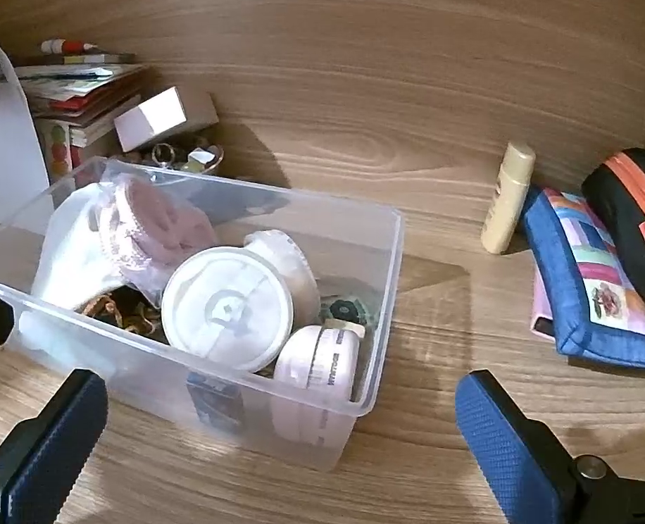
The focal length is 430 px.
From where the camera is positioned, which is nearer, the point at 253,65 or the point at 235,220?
the point at 235,220

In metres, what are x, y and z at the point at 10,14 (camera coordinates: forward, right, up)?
(0.340, -0.346, 0.285)

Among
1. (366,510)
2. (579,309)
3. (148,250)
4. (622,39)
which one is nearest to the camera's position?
(366,510)

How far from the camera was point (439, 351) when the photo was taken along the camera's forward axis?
0.287 m

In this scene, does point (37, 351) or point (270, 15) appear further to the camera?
point (270, 15)

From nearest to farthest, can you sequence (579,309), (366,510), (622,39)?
(366,510) → (579,309) → (622,39)

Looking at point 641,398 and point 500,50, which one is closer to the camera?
point 641,398

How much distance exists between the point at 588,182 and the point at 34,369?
1.496ft

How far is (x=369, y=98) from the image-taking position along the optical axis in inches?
14.47

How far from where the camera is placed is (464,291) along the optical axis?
1.108 feet

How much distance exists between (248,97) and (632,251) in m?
0.350

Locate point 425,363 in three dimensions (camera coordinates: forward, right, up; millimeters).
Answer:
(277, 69, -67)

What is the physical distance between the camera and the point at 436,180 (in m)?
0.401

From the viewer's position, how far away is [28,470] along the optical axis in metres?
0.059

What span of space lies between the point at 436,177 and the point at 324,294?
0.553 feet

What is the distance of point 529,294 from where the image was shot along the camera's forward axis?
0.340 meters

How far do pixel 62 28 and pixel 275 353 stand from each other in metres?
0.413

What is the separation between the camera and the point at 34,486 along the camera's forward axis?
0.059m

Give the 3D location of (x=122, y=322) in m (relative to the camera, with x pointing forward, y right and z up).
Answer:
(0.229, -0.114, -0.035)

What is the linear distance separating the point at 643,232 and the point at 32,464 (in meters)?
0.338

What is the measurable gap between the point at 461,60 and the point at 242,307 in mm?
281

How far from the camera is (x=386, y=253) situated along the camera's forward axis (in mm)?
304

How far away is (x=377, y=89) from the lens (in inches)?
14.22
